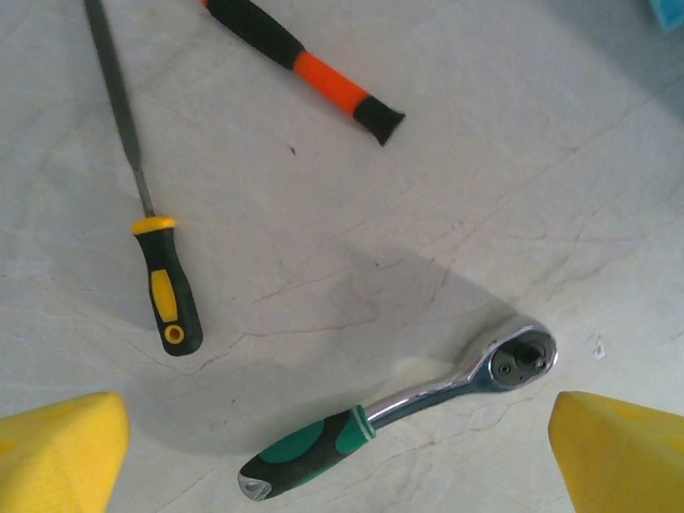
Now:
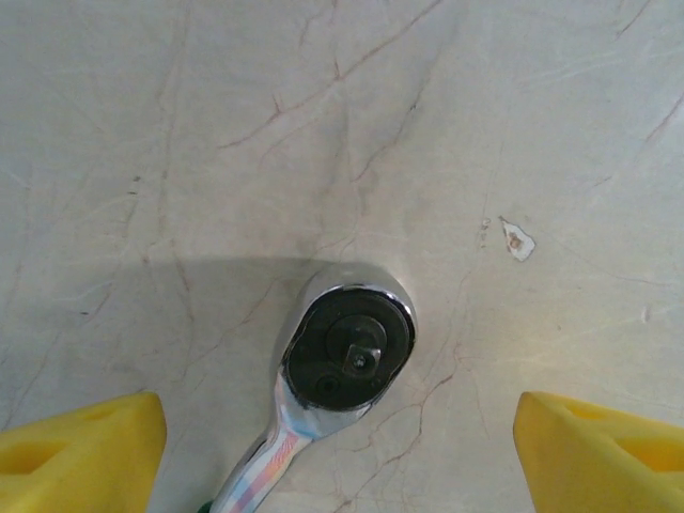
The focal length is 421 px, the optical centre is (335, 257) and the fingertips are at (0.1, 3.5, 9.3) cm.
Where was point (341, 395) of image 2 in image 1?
[506, 377]
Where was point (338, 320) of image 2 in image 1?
[530, 342]
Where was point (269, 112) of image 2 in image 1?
[540, 235]
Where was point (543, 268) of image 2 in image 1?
[603, 368]
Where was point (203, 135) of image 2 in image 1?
[505, 225]
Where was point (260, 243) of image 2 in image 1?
[493, 285]
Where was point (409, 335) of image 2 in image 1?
[550, 365]
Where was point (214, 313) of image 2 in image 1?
[445, 304]
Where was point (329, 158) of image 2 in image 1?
[549, 268]
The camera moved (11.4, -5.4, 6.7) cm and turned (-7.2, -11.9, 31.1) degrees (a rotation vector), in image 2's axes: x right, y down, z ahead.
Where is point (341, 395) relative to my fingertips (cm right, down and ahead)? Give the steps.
Same point in image 1: (506, 377)
Lens distortion: small
Corrected for the turn = (506, 377) rotated by (7.2, 11.9, -31.1) degrees = (641, 194)
Parallax in x = 641 - 341 = 300 px
Pixels from centre = 641 - 335 = 306 px
Depth = (focal length * move right - pixels from centre * move ahead) / parallax = (421 * 11.4 - 306 * 6.7) / 300 = (4799.4 - 2050.2) / 300 = 2749.2 / 300 = 9.2 cm
Right of the camera = (x - centre x) * depth / focal length = (341 - 335) * 9.2 / 421 = 0.1 cm
Down from the camera = (y - centre y) * depth / focal length = (395 - 257) * 9.2 / 421 = 3.0 cm
From the fingertips = (right, down, depth) - fingertips = (0.1, 3.0, 9.2) - (0.1, 3.5, 9.3) = (0.0, -0.5, -0.1) cm
If I closed now, would that point be between the fingertips? yes
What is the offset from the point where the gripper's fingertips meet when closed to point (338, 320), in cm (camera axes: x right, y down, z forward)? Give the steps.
Same point in image 1: (530, 342)
Lens distortion: small
Corrected for the turn = (530, 342) rotated by (7.2, 11.9, -31.1) degrees = (649, 145)
Parallax in x = 649 - 338 = 311 px
Pixels from centre = 649 - 335 = 314 px
Depth = (focal length * move right - pixels from centre * move ahead) / parallax = (421 * 11.4 - 314 * 6.7) / 311 = (4799.4 - 2103.8) / 311 = 2695.6 / 311 = 8.7 cm
Right of the camera = (x - centre x) * depth / focal length = (338 - 335) * 8.7 / 421 = 0.1 cm
Down from the camera = (y - centre y) * depth / focal length = (320 - 257) * 8.7 / 421 = 1.3 cm
From the fingertips = (right, down, depth) - fingertips = (0.1, 1.3, 8.7) - (0.1, 3.5, 9.3) = (0.0, -2.2, -0.6) cm
If I closed now, would that point be between the fingertips? no
